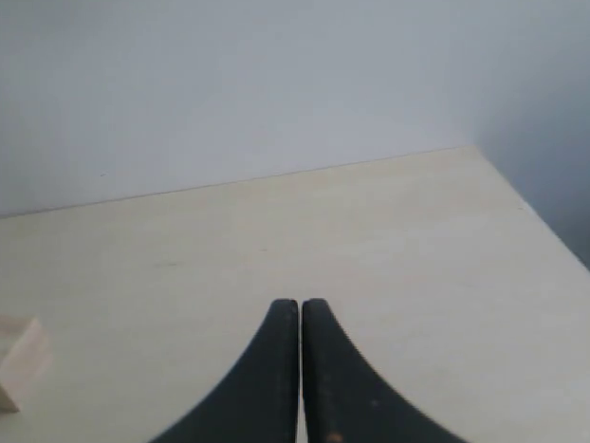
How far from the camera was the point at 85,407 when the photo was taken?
1.435 ft

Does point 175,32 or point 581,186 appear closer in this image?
point 175,32

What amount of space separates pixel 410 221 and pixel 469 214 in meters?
0.078

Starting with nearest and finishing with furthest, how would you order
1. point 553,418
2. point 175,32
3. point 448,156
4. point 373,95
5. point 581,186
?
point 553,418, point 175,32, point 373,95, point 448,156, point 581,186

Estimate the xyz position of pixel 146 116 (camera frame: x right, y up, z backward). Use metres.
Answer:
(-0.183, 0.130, -0.575)

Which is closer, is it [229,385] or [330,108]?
[229,385]

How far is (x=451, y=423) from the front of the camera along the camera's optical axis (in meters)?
0.410

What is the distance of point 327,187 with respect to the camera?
661mm

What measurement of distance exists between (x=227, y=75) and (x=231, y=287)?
0.251 metres

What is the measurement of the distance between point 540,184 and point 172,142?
24.54 inches

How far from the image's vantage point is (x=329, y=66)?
1.881ft

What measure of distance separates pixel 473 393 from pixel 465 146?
40.8cm

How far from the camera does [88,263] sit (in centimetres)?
57.0

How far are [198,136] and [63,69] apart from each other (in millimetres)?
169

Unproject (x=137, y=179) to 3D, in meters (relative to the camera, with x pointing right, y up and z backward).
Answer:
(-0.215, 0.057, -0.639)

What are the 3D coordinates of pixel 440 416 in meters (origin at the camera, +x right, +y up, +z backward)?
(0.126, -0.169, -0.414)

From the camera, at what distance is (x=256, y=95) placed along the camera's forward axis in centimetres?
58.2

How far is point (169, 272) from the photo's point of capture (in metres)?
0.553

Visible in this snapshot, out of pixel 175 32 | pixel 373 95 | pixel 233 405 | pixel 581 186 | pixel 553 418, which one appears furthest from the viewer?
pixel 581 186

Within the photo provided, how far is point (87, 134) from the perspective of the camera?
57.8cm

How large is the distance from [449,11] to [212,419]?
59.2 centimetres

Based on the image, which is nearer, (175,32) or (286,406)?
(286,406)

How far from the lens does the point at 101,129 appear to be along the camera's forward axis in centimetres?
57.6
